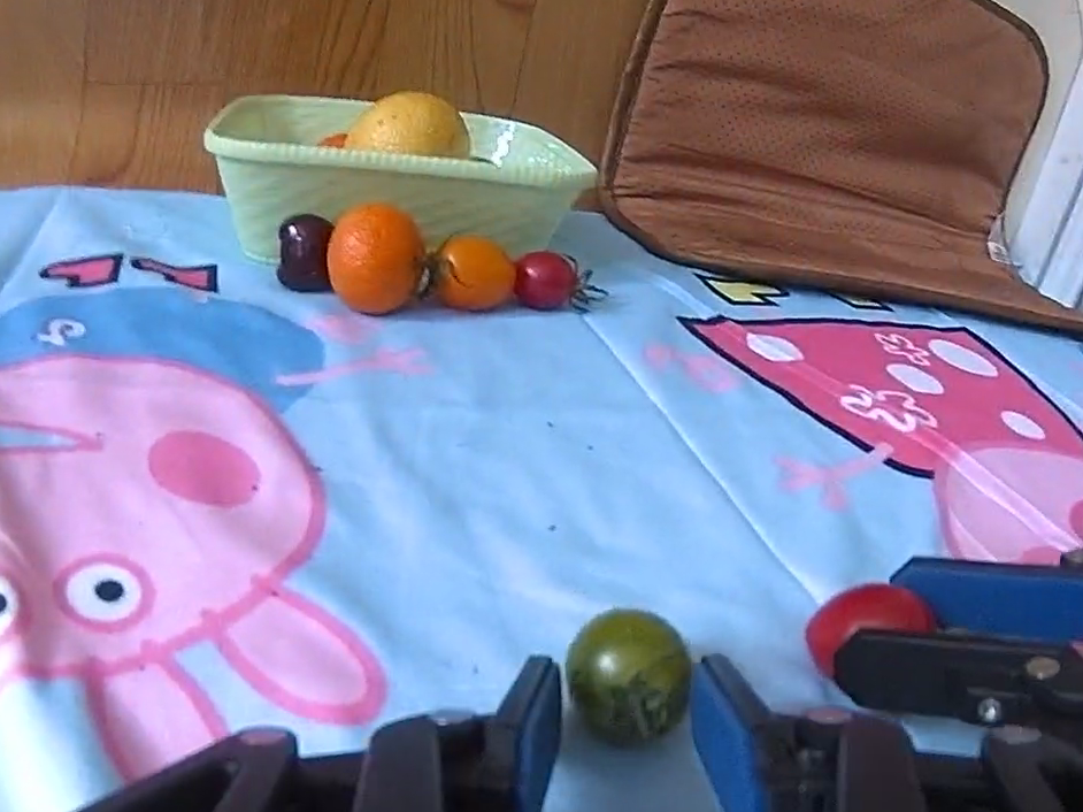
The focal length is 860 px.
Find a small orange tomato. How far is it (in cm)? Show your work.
Pixel: (476, 272)
Edges: (475, 237), (475, 311)
Span in the image = 311 - 237 = 74 px
Physical span ~ 2.8 cm
Distance from the camera = focal length * physical span / span in the image = 860 * 2.8 / 74 = 32.5 cm
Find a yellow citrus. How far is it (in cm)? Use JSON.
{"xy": [407, 125], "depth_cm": 34.3}
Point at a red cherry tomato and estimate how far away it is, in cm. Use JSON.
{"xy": [547, 277], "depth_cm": 33.7}
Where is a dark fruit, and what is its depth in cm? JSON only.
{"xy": [304, 249], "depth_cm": 30.0}
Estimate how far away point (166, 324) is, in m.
0.260
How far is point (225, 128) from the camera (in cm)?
34.2
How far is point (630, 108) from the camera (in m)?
0.516
